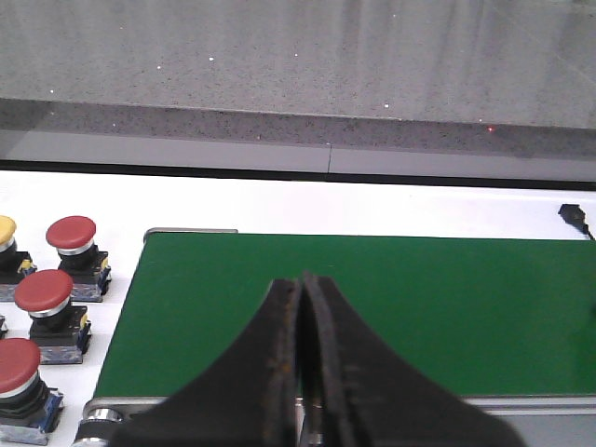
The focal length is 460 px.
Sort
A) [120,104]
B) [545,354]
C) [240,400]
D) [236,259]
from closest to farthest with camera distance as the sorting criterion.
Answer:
[240,400]
[545,354]
[236,259]
[120,104]

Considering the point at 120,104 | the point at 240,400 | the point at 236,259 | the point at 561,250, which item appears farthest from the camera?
the point at 120,104

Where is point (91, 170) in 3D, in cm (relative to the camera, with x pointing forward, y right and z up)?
(57.8, -25.9, 4.2)

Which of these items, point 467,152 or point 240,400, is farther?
point 467,152

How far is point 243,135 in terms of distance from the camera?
549mm

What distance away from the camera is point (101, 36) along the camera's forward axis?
68.4cm

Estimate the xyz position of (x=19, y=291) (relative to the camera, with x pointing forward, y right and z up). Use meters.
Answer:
(0.330, -0.199, -0.062)

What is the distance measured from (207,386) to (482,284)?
13.67 inches

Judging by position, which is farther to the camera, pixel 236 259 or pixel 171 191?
pixel 171 191

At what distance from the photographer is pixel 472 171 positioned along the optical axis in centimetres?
59.8

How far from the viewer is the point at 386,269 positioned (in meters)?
0.377

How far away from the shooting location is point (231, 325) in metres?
0.325

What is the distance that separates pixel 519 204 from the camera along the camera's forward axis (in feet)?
1.905

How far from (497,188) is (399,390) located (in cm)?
59.8

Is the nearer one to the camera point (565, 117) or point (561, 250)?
point (561, 250)

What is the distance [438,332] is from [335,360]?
0.281 meters

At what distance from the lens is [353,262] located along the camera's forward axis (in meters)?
0.382

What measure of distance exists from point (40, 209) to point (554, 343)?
513 millimetres

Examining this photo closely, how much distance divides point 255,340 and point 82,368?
0.348 meters

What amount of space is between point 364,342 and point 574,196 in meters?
0.625

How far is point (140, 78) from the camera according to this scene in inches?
22.68

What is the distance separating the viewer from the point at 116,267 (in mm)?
454

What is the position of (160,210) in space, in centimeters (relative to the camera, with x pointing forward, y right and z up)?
(52.5, -15.8, -0.7)
